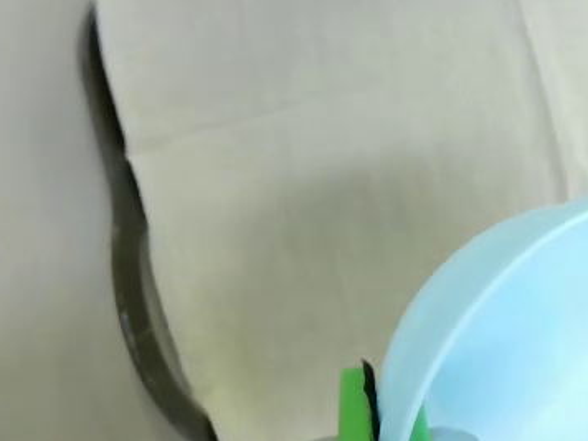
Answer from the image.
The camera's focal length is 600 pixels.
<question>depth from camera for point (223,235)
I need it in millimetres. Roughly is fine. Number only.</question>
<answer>254</answer>
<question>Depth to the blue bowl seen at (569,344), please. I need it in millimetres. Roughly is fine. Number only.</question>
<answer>155</answer>
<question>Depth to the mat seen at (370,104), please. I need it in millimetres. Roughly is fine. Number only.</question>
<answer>268</answer>
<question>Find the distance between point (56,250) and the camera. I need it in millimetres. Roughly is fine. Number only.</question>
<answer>245</answer>
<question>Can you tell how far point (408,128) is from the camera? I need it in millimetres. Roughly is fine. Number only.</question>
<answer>273</answer>
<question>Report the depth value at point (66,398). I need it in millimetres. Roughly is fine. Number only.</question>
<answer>252</answer>
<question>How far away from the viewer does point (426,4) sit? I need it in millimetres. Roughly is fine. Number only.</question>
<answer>270</answer>
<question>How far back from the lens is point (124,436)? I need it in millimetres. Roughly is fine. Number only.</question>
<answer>261</answer>
